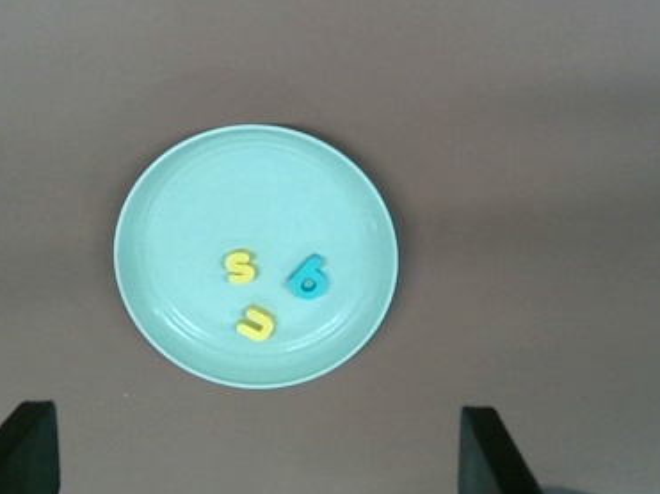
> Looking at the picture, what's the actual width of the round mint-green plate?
19.8 cm
